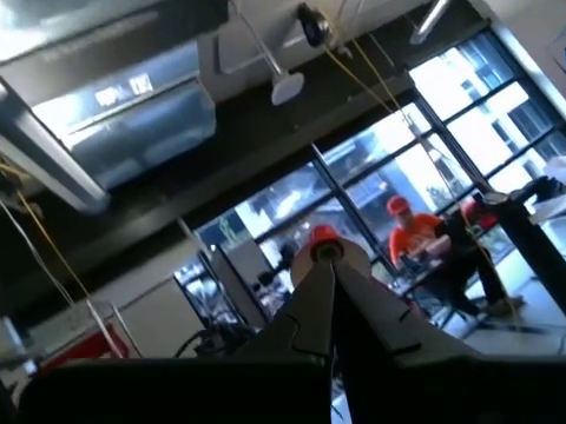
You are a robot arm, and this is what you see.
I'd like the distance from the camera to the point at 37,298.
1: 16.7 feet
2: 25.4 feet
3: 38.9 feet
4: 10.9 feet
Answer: 4
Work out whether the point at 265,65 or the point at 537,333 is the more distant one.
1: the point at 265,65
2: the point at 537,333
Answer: 1
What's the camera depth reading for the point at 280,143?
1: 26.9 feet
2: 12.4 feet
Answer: 2
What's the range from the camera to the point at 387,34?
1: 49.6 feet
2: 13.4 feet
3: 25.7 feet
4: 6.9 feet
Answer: 2
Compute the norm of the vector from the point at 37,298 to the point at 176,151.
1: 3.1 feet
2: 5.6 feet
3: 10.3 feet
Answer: 2
